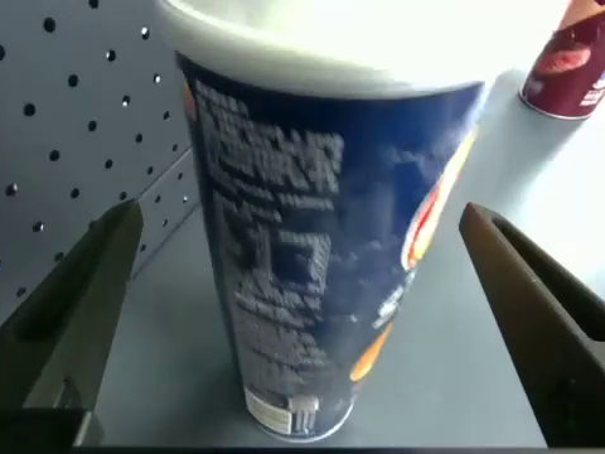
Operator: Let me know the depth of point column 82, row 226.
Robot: The image puts point column 82, row 226 at a depth of 21.6cm.
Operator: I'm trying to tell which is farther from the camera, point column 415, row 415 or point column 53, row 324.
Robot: Between point column 415, row 415 and point column 53, row 324, the object deeper in the scene is point column 415, row 415.
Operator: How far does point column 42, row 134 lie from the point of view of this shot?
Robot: Point column 42, row 134 is at a depth of 17.8cm.
